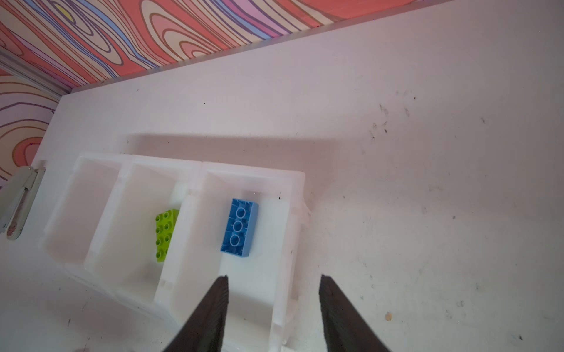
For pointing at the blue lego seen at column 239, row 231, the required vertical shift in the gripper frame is down.
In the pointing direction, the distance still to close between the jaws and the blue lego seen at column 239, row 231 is 129 mm.
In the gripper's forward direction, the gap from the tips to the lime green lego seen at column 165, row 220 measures 169 mm.
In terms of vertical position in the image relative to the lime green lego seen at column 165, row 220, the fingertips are further down.
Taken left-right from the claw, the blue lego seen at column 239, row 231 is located 37 mm to the left.
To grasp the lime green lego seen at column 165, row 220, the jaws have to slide left.
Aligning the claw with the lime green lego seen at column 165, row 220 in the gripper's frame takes 151 mm to the left and 98 mm down.
